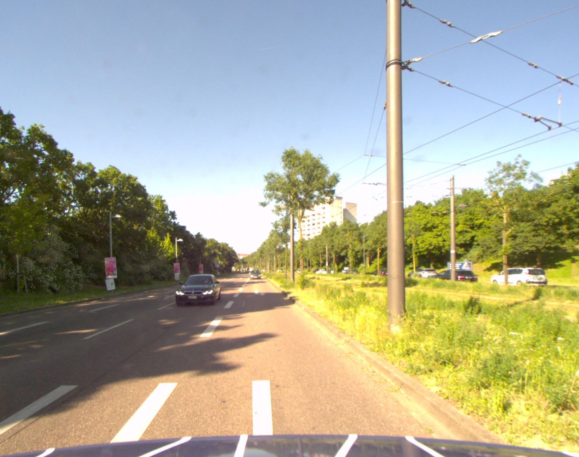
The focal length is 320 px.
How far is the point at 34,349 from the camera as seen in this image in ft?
21.0

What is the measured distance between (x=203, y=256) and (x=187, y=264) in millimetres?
5665

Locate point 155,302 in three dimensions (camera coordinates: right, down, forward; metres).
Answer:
(-7.59, 4.12, 16.79)

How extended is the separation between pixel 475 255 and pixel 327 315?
46189 millimetres

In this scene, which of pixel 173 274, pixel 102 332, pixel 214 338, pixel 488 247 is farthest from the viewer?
pixel 173 274

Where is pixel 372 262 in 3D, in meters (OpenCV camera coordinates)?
(19.28, 8.61, 80.98)

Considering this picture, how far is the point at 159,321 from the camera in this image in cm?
1043

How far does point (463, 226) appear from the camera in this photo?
50374 millimetres

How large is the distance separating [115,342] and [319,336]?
503cm

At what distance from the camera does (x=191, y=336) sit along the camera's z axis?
785 centimetres

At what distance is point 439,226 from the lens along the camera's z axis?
51.8 metres

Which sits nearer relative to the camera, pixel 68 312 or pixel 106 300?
pixel 68 312

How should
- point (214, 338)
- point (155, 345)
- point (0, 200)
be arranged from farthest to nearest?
point (0, 200), point (214, 338), point (155, 345)

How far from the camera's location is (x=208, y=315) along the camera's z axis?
11679 mm

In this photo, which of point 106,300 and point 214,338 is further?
point 106,300

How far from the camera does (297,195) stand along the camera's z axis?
19377 mm

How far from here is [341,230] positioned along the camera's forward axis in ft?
176

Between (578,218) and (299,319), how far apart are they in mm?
43816

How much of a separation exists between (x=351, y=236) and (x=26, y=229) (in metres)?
40.8

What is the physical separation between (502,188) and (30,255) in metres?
30.2

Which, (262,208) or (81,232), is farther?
(81,232)

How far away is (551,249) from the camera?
36.2 metres

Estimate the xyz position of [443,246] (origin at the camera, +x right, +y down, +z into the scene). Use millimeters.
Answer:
(21514, 2994, 49949)
